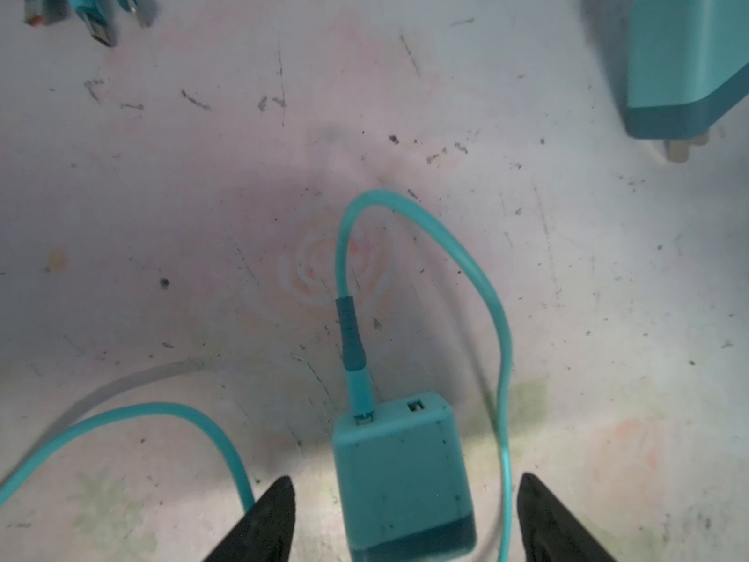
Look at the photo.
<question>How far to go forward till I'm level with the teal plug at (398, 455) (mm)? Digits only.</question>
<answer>7</answer>
